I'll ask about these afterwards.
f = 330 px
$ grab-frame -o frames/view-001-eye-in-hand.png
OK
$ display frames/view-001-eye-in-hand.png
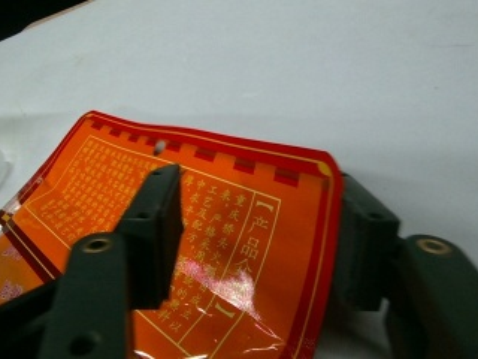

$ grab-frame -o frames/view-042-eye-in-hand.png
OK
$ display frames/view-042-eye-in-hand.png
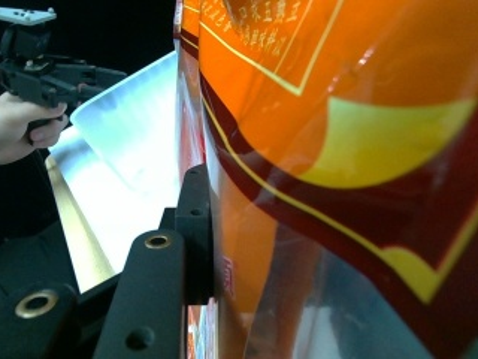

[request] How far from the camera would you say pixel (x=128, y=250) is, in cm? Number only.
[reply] 27.0
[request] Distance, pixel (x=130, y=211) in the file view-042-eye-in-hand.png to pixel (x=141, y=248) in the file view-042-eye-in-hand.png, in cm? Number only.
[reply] 25.2
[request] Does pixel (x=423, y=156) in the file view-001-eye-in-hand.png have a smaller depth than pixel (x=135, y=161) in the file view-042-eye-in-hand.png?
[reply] yep
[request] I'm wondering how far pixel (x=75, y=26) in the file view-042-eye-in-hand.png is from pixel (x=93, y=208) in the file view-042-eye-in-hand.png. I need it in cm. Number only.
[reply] 99.1
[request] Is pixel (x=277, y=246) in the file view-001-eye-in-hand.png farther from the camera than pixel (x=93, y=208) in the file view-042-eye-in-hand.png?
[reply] nope
